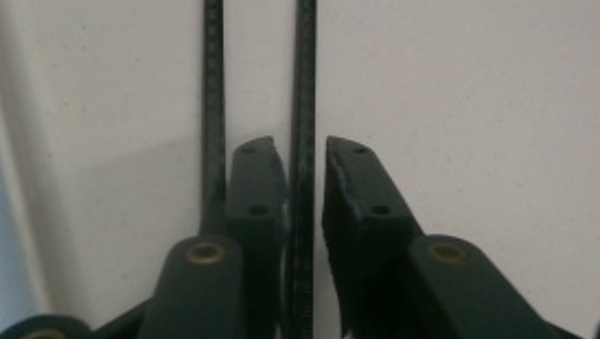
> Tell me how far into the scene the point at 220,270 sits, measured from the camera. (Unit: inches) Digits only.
2.6
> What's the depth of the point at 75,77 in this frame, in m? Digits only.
0.107
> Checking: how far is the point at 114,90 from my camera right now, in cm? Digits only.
10.9
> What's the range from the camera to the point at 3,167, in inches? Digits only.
3.6
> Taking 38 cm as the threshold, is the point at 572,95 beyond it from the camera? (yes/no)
No.
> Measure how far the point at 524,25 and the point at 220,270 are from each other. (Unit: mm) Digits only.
154
